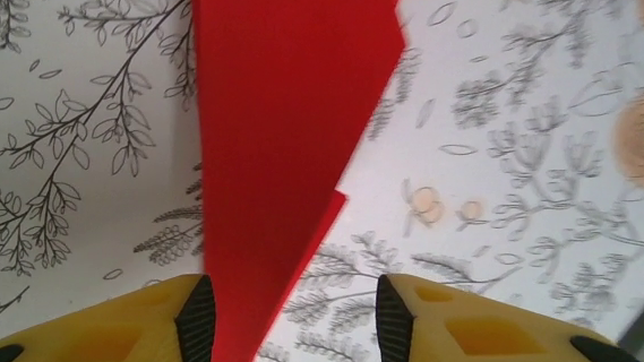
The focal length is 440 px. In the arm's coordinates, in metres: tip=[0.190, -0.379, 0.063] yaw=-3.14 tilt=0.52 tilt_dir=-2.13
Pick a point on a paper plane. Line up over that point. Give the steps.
Paper plane: pixel (283, 87)
Spot straight below the gripper: (256, 246)
Gap right in the image ≈ 0.008 m
Gap up in the image ≈ 0.047 m
Image right, in the arm's axes = (cos(yaw), sin(yaw)) = (cos(-3.14), sin(-3.14)) = (-1.000, -0.002)
Image up, in the arm's axes = (-sin(yaw), cos(yaw)) = (0.002, -1.000)
Move = gap right × image right + gap up × image up = 0.008 × (-1.000, -0.002) + 0.047 × (0.002, -1.000) = (-0.008, -0.047) m
Target = tip + move = (0.190, -0.379) + (-0.008, -0.047) = (0.182, -0.426) m
Length of the move = √((-0.008)² + (-0.047)²) = 0.048 m
Lined up before the move (within 0.02 m)? 0.048 ≥ 0.02, so no
